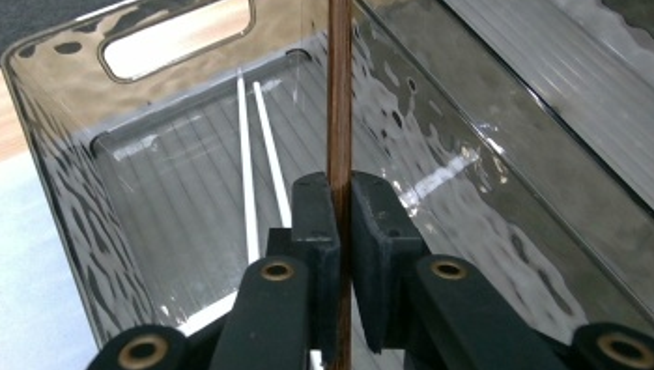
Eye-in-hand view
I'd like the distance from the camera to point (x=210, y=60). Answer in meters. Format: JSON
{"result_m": 0.237}
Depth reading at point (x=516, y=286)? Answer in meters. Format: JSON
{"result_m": 0.190}
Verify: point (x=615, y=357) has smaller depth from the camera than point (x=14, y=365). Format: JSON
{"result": true}
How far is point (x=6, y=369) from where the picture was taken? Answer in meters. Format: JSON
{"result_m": 0.179}
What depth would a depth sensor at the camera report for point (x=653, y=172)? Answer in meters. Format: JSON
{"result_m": 0.246}
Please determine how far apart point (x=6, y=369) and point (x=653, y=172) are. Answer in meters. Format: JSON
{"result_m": 0.357}
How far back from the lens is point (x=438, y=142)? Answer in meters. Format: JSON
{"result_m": 0.189}
